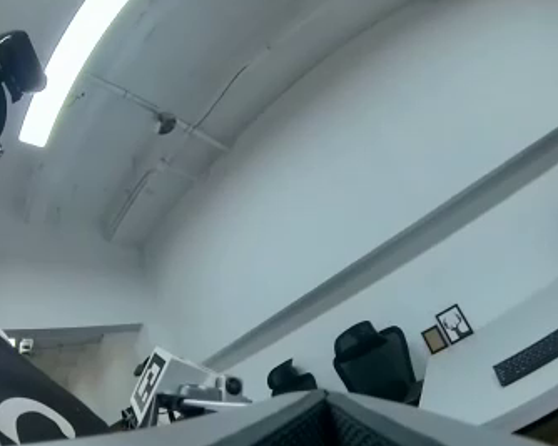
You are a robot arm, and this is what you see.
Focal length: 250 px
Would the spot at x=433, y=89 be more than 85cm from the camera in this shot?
Yes.
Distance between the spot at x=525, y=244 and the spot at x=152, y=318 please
306cm.
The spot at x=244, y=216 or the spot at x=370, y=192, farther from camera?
The spot at x=244, y=216.
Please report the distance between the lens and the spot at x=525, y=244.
97cm.
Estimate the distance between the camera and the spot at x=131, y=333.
237cm.
